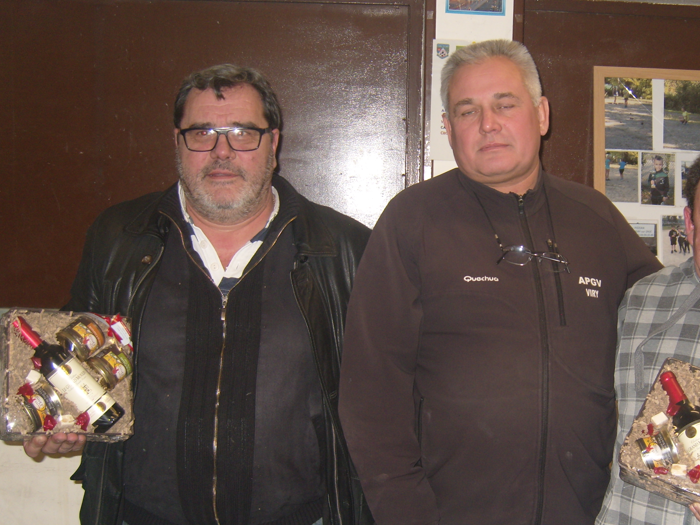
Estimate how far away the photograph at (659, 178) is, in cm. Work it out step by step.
Edges: (658, 153), (657, 204)
Real size: about 13.7 cm
Apparent size = sqrt((658 - 657)^2 + (204 - 153)^2) = 51 px
Focal length: about 940 px
Depth = focal length * real size / apparent size = 940 * 13.7 / 51 = 252.5 cm
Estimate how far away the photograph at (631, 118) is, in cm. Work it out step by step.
Edges: (628, 77), (628, 149)
Real size: about 18.9 cm
Apparent size = 149 - 77 = 72 px
Depth = focal length * real size / apparent size = 940 * 18.9 / 72 = 246.8 cm
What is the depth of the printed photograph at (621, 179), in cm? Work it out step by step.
Edges: (621, 150), (621, 201)
Real size: about 13.5 cm
Apparent size = 201 - 150 = 51 px
Depth = focal length * real size / apparent size = 940 * 13.5 / 51 = 248.8 cm
